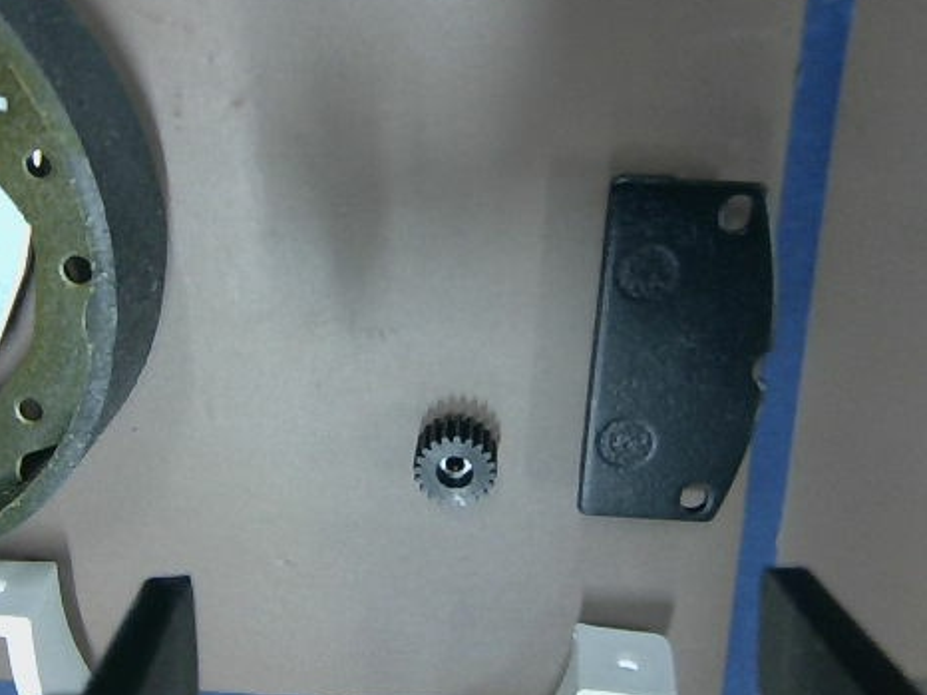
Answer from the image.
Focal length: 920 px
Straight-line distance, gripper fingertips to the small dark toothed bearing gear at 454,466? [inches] Roughly 3.2 in.
